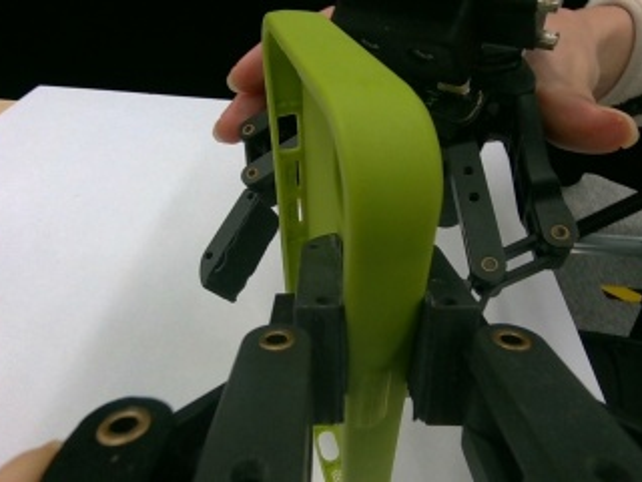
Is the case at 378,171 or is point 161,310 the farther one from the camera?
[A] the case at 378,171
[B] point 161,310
B

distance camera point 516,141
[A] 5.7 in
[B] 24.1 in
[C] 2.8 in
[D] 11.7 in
A

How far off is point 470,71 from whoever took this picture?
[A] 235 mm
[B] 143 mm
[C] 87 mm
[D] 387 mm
B

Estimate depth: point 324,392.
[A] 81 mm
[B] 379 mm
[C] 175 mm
A

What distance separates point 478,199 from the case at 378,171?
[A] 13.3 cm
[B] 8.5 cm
B

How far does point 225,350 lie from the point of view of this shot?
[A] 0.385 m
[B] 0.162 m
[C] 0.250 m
C

